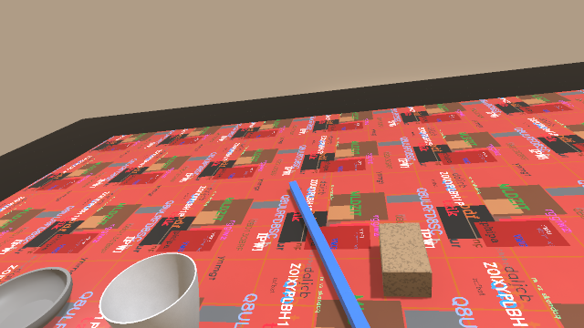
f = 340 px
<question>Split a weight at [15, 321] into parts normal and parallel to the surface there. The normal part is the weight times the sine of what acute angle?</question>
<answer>~90 degrees.</answer>
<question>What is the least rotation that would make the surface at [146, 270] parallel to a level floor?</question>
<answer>~80 degrees.</answer>
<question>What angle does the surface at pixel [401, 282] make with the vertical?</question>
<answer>~0 degrees.</answer>
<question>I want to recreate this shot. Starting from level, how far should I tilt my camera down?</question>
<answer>~25 degrees.</answer>
